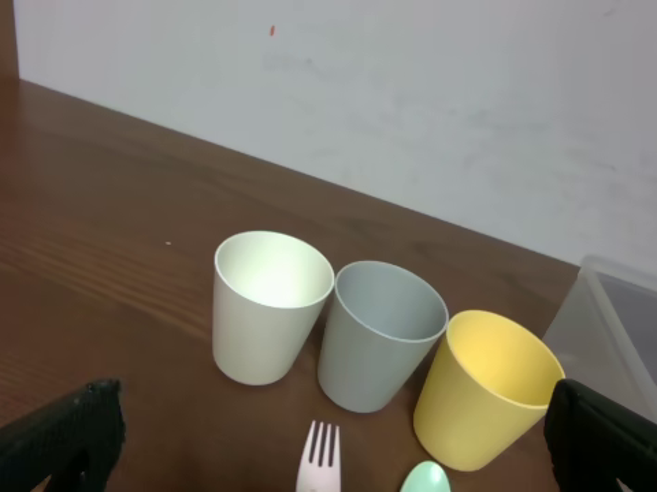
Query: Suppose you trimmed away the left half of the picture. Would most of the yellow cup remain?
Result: Yes
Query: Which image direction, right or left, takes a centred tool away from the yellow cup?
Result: Left
